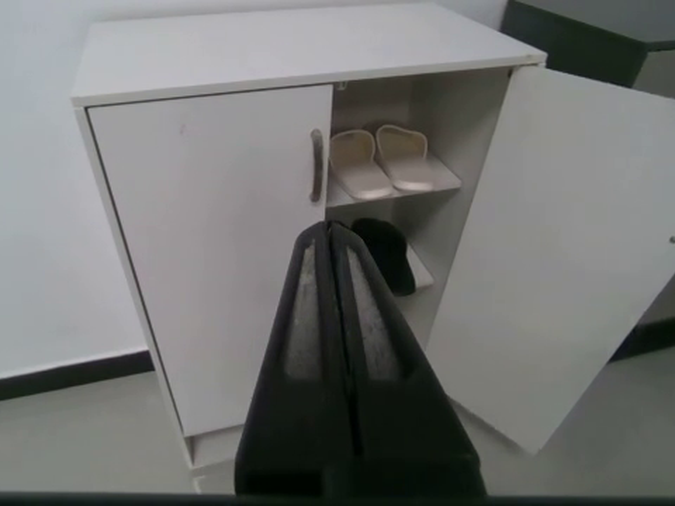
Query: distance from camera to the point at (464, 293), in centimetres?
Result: around 73.2 centimetres
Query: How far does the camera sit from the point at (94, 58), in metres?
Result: around 0.441 metres
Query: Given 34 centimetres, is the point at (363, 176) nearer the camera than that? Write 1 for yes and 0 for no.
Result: 0
